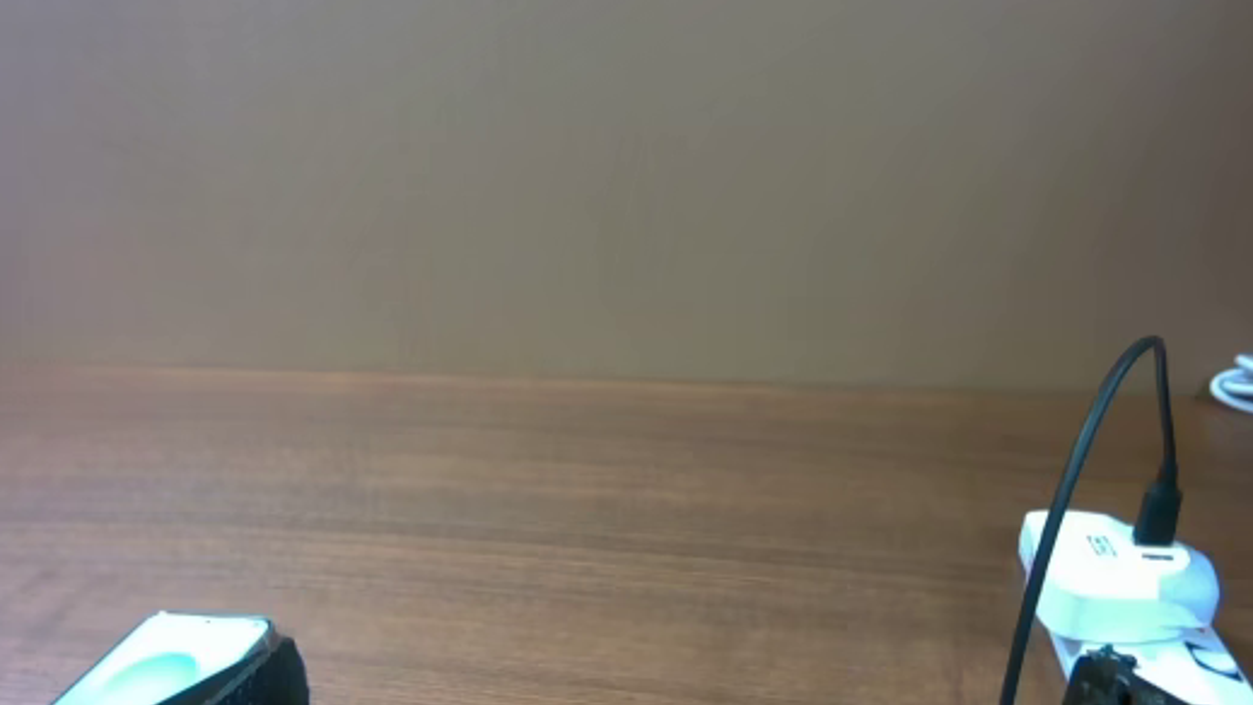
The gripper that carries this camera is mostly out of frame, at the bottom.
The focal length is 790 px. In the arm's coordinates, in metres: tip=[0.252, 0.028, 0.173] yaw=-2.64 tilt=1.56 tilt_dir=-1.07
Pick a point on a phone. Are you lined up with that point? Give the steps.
Phone: pixel (179, 648)
Spot straight below the gripper: below the picture
Offset right in the picture ≈ -0.242 m
Offset up in the picture ≈ 0.204 m
Picture right, in the arm's axes = (cos(yaw), sin(yaw)) = (cos(-2.64), sin(-2.64)) = (-0.877, -0.481)
Picture up, in the arm's axes = (-sin(yaw), cos(yaw)) = (0.481, -0.877)
Move = offset right × picture right + offset up × picture up = -0.242 × (-0.877, -0.481) + 0.204 × (0.481, -0.877) = (0.310, -0.063) m
Goal = tip + move = (0.252, 0.028) + (0.310, -0.063) = (0.562, -0.035) m
Length of the move = √(0.310² + (-0.063)²) = 0.316 m
Lined up (within 0.02 m)? 0.316 ≥ 0.02, so no
